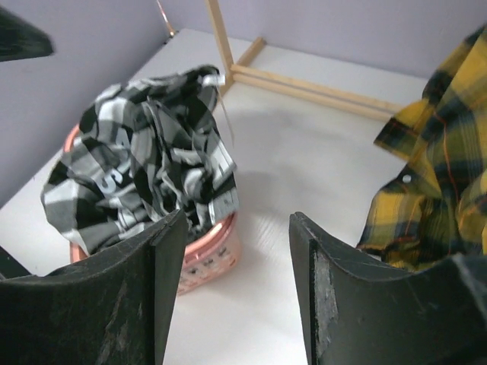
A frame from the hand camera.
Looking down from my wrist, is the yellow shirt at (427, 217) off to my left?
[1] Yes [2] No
[2] No
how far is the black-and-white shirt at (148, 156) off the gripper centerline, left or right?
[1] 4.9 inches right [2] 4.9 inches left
[2] 4.9 inches left
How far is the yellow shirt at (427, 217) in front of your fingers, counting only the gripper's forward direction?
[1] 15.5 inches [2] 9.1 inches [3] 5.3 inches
[3] 5.3 inches
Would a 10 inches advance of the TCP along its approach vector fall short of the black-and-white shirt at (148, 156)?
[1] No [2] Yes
[1] No
